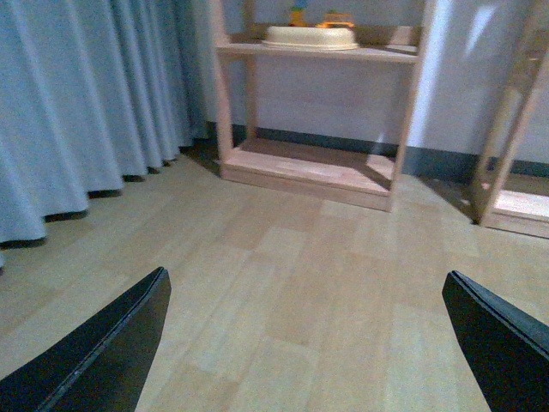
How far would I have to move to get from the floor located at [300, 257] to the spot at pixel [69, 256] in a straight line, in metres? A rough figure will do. 0.60 metres
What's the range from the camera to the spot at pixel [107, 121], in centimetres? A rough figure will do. 111 centimetres
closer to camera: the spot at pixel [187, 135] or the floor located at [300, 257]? The floor located at [300, 257]
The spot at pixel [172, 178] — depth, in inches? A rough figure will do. 51 inches
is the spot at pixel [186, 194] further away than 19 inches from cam Yes
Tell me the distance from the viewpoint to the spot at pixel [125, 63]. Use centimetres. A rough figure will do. 110 centimetres
